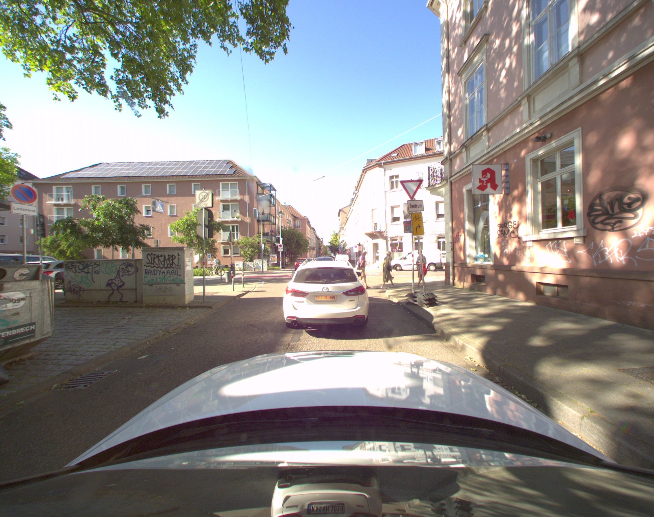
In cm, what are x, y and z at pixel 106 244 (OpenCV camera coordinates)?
(-1224, -69, 1331)

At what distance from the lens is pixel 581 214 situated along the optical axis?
4818mm

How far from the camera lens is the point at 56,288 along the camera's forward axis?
4213 mm

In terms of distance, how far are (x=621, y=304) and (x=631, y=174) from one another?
214cm

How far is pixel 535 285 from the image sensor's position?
5.90 m

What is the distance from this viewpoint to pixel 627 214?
4.09 metres

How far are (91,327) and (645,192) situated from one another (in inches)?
432

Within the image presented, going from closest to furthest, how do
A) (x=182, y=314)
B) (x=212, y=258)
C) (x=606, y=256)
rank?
(x=606, y=256)
(x=182, y=314)
(x=212, y=258)

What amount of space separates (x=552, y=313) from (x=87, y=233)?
20274 mm

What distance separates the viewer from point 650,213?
12.4 ft

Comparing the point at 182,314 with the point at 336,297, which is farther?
the point at 182,314

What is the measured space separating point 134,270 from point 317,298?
7288 mm

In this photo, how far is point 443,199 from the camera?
10381 mm

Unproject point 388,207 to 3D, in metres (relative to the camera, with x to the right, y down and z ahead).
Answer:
(6.61, -5.62, 28.24)

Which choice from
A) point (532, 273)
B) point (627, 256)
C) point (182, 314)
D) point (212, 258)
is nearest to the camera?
point (627, 256)

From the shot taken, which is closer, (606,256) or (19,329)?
(19,329)

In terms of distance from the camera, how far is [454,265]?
973cm

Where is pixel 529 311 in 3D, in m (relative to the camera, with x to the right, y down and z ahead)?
(4.20, 1.14, 5.18)

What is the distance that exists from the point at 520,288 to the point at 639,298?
245 centimetres

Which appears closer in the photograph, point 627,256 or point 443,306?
point 627,256

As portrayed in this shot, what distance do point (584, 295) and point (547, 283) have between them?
95cm

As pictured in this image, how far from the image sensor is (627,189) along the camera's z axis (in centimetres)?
405

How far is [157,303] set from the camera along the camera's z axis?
8061mm
